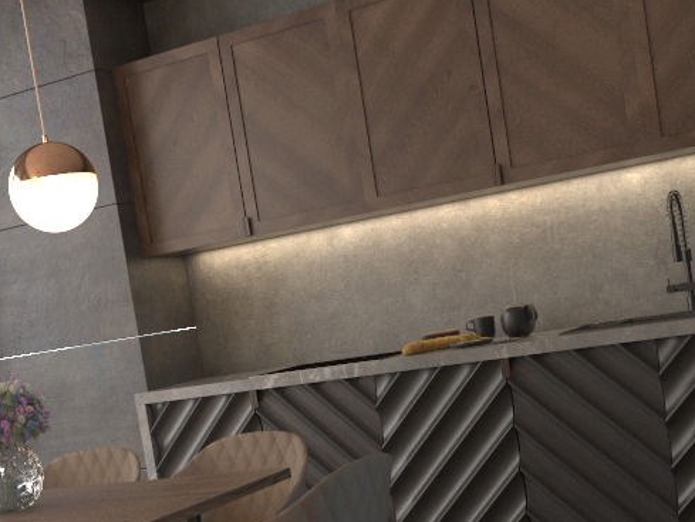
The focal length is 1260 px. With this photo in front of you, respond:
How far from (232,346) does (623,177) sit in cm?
195

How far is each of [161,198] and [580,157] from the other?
1885 mm

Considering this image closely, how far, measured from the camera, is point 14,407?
3418 mm

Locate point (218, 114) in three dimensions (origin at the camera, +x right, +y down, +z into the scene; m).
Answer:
(-0.57, -0.63, 5.54)

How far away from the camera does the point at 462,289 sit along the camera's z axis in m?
5.47

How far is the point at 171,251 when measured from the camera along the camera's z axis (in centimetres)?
567

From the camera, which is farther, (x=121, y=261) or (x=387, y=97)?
(x=121, y=261)

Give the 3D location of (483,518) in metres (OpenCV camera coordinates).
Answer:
(0.53, 0.99, 4.84)

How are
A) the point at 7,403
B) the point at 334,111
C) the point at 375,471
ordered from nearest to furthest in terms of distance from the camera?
the point at 375,471
the point at 7,403
the point at 334,111

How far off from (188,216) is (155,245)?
215 millimetres

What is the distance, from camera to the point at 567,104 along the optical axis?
16.1 ft

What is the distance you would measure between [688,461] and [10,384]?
2.43 meters

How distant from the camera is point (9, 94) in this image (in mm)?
5848

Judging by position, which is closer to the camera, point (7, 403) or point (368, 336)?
point (7, 403)

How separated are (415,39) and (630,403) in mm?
1664

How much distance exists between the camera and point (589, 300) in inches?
207

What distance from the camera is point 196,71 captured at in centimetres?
559

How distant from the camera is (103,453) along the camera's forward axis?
431 centimetres

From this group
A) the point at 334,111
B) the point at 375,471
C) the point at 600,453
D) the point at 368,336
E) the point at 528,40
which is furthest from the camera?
the point at 368,336

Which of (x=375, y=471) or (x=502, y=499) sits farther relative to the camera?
(x=502, y=499)

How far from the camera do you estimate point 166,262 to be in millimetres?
5912

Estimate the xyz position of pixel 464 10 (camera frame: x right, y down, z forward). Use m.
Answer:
(0.44, -0.95, 5.06)

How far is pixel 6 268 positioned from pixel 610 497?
3.00m
